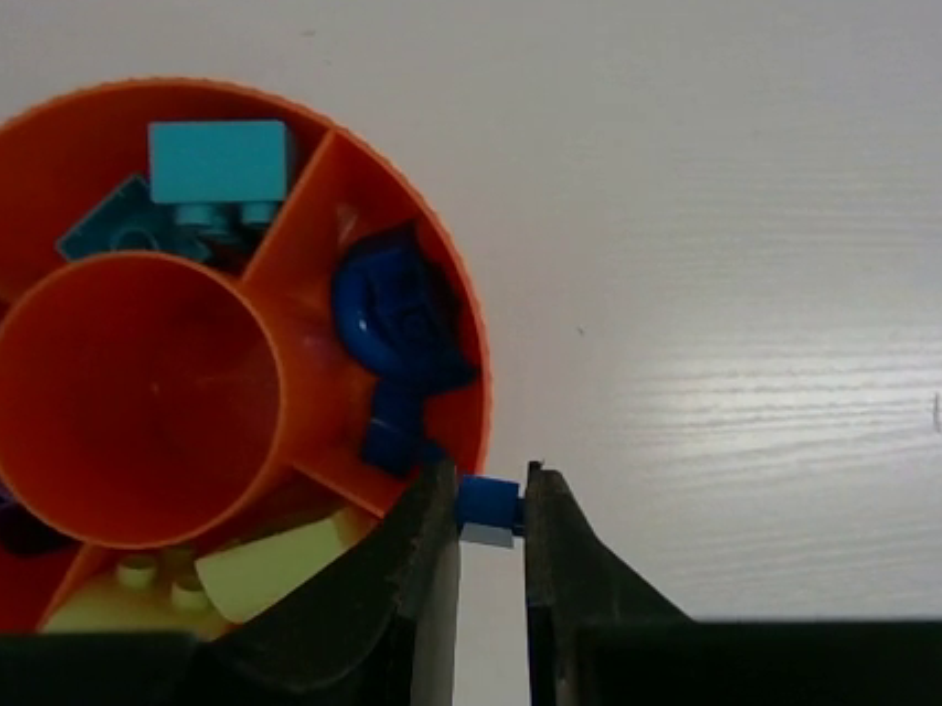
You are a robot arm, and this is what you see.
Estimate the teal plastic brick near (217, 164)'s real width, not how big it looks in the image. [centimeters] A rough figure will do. Roughly 3 centimeters.
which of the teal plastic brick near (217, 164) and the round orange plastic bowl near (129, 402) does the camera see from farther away It would be the round orange plastic bowl.
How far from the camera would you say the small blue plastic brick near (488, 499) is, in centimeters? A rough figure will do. It's 14 centimeters away.
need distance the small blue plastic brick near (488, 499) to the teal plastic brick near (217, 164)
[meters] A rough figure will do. They're about 0.11 meters apart.
